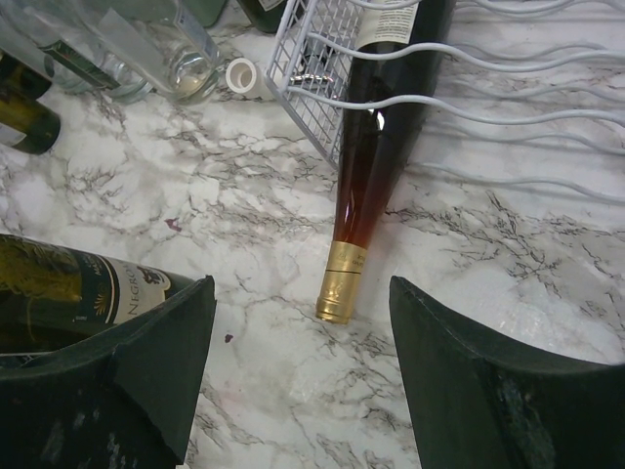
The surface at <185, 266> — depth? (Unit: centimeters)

About 40.9 cm.

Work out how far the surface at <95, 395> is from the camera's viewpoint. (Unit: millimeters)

About 69 mm.

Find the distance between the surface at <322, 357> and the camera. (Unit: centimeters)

About 33.4 cm.

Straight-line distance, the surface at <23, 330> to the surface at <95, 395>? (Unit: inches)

About 8.0 in.

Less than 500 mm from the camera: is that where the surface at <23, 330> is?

Yep.

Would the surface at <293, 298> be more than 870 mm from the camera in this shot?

Nope.

